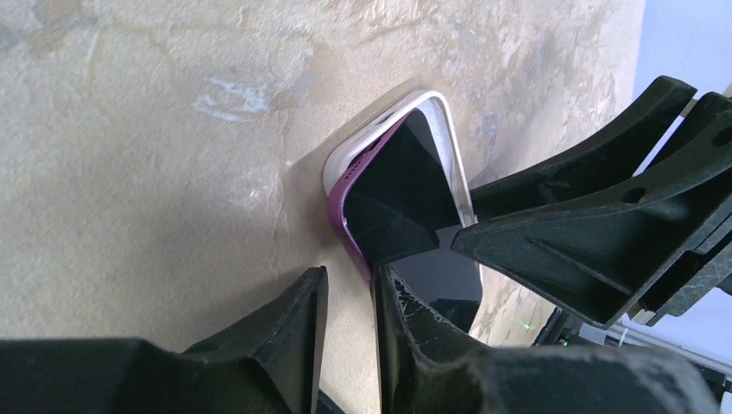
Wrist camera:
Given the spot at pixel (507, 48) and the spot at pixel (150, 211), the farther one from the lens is the spot at pixel (507, 48).
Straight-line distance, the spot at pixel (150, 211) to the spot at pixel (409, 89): 5 inches.
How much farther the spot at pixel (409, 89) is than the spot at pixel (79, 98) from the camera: 3 inches.
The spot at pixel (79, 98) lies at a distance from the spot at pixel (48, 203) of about 1 inch.
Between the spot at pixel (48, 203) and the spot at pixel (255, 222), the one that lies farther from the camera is the spot at pixel (255, 222).
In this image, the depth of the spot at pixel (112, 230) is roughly 4 inches.
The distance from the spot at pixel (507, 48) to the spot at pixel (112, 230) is 9 inches.
